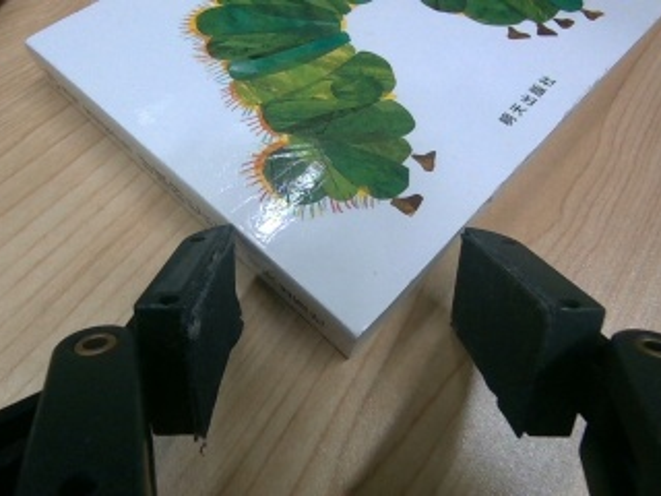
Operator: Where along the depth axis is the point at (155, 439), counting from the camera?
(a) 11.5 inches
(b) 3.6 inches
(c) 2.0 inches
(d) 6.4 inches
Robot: b
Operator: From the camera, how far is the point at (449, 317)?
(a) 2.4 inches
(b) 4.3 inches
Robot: b
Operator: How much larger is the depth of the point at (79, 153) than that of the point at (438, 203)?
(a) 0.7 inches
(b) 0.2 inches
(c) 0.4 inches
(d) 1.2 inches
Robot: d
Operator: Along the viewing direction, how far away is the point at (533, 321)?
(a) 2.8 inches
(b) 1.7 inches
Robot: a
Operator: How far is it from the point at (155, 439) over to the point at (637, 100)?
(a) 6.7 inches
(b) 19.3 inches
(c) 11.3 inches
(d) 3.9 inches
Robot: a
